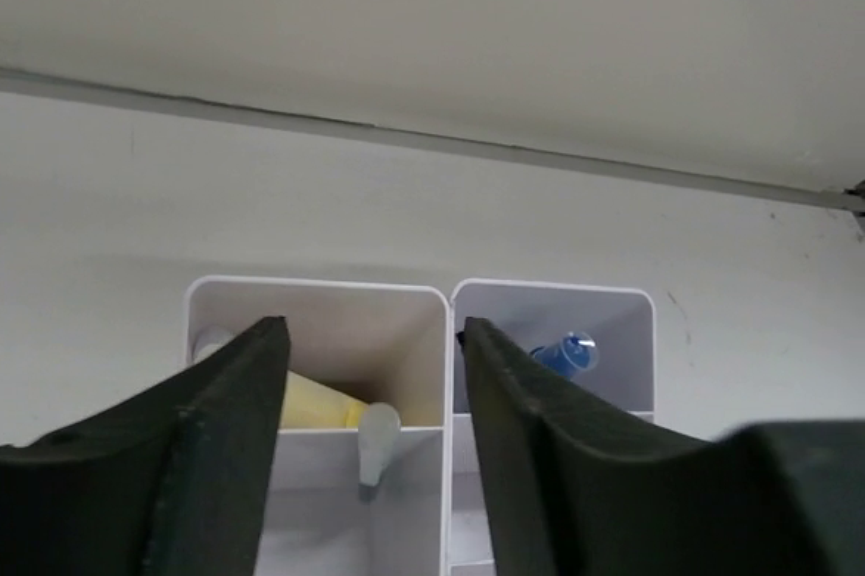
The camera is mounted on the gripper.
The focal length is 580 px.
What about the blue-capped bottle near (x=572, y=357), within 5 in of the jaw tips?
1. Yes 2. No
1. Yes
